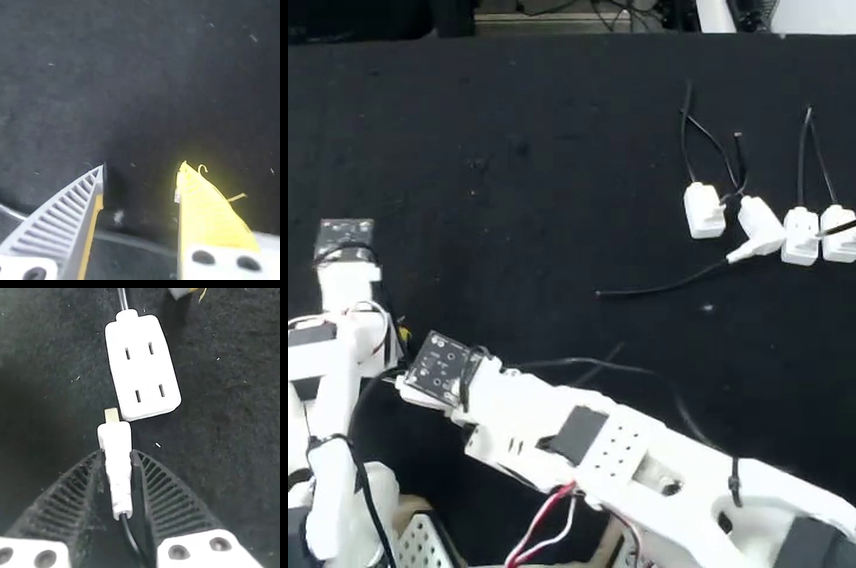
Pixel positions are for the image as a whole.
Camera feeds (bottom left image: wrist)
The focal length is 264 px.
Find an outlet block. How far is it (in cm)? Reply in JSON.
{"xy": [141, 369], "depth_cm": 13.0}
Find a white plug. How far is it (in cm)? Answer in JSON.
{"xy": [114, 437], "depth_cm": 13.0}
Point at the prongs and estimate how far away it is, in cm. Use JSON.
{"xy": [110, 413], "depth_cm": 13.6}
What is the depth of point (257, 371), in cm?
15.4
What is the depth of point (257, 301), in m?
0.16
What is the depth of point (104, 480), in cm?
12.2
